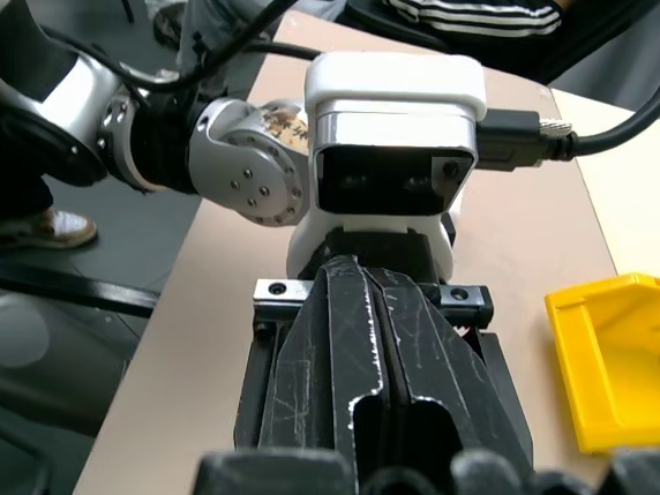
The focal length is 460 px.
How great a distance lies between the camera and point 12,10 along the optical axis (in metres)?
0.228

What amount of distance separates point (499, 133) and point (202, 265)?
10.07 inches

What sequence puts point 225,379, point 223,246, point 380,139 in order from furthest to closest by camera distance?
point 223,246 > point 225,379 > point 380,139

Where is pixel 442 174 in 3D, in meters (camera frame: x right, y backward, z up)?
(0.028, -0.115, 0.018)

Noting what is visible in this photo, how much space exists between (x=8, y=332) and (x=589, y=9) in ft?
3.433

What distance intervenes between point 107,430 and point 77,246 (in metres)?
1.094

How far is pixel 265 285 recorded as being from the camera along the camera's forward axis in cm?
14.1

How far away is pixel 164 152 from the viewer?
25.6cm

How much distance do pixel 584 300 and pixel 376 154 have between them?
0.924 ft

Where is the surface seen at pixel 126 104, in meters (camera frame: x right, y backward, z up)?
(-0.116, -0.256, 0.081)

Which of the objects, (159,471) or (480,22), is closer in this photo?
(159,471)

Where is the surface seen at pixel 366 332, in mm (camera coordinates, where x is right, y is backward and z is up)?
(5, -66, -12)

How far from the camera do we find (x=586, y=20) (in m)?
0.860

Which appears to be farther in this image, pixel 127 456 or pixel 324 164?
pixel 127 456

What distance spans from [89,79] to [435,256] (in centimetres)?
22.6

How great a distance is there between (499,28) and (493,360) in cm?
88.4

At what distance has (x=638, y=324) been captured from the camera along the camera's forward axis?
341mm

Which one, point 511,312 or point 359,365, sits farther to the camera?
point 511,312

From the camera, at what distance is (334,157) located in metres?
0.110

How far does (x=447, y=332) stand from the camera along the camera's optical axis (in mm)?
70

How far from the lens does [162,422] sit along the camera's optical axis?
26.3 cm

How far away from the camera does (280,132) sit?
22.5cm

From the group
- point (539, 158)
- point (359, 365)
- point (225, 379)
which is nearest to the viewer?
point (359, 365)
